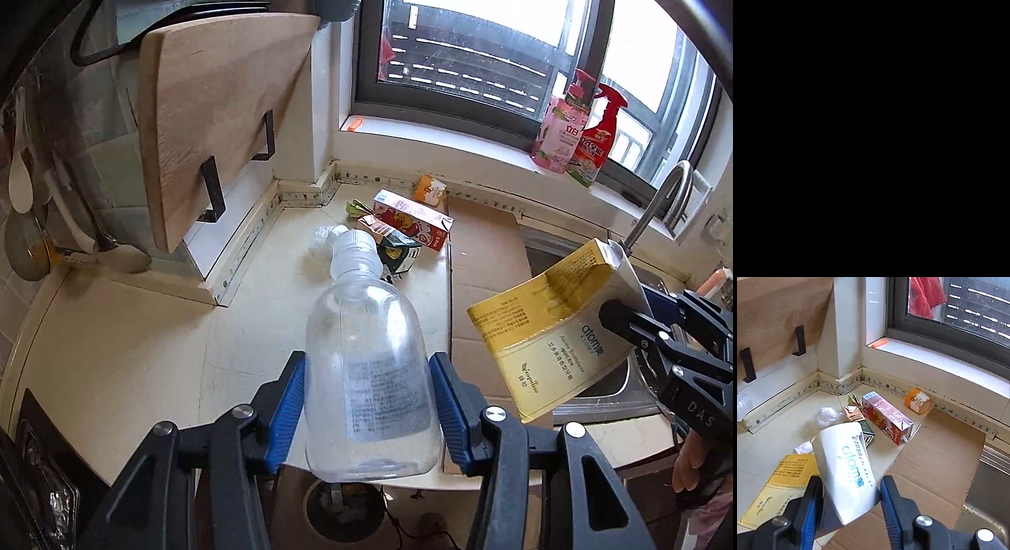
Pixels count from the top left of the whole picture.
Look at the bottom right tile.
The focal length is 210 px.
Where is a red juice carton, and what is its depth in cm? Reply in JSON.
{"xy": [885, 417], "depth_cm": 44.5}
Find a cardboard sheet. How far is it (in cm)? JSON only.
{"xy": [935, 465], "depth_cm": 39.9}
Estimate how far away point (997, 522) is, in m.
0.449
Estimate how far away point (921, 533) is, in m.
0.073
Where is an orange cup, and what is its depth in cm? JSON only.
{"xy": [916, 400], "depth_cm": 50.2}
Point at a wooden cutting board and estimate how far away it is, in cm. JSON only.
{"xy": [764, 318], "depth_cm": 33.9}
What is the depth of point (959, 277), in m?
0.866
